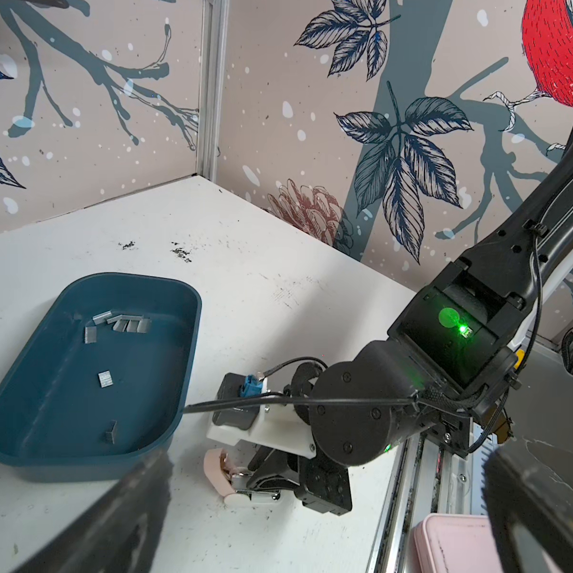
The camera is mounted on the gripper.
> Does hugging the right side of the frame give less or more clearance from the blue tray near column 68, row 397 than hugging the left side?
more
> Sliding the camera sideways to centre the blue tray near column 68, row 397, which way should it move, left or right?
left
